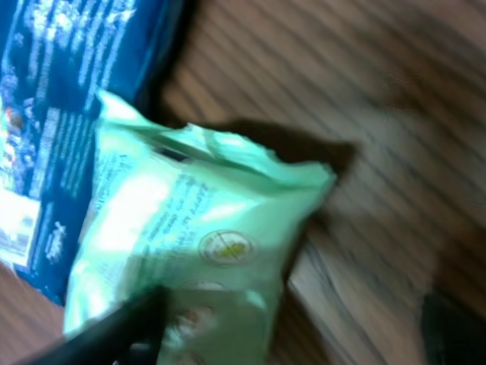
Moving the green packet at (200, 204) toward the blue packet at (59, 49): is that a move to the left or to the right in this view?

Left.

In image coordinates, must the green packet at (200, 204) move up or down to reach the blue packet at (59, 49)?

Up.

